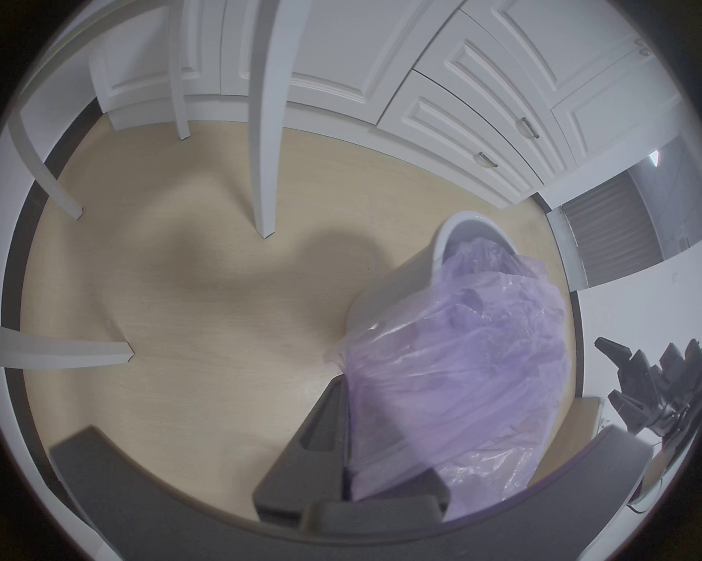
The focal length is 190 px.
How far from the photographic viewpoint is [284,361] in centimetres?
29.0

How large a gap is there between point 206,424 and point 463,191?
3.343ft

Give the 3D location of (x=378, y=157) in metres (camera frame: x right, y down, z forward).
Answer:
(0.085, -0.373, 0.509)

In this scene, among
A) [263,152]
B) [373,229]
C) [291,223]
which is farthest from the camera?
[373,229]

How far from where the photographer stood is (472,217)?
165 mm

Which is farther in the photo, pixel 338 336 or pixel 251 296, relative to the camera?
pixel 338 336

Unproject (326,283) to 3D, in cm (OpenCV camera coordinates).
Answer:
(-4.6, 0.5, 35.1)

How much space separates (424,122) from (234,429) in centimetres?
78.8

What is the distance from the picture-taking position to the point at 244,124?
368 mm

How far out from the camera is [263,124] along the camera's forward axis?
0.13 m

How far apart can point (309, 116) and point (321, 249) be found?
365mm

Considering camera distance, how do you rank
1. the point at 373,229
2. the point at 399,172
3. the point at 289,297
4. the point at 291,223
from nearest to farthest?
the point at 289,297, the point at 291,223, the point at 373,229, the point at 399,172

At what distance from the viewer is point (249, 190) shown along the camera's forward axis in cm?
33.8

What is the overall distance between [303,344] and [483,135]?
728mm

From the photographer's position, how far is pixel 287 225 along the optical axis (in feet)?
1.15

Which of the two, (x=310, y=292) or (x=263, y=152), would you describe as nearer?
(x=263, y=152)

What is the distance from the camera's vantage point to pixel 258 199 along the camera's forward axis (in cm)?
22.8

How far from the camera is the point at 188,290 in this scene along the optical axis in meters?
0.26

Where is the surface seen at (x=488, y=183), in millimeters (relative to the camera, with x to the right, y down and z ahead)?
(552, -391, 602)

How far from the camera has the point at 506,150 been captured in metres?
0.43

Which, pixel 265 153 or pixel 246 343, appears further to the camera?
pixel 246 343

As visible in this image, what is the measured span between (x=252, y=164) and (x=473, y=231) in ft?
0.81

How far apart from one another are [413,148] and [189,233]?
62.6cm
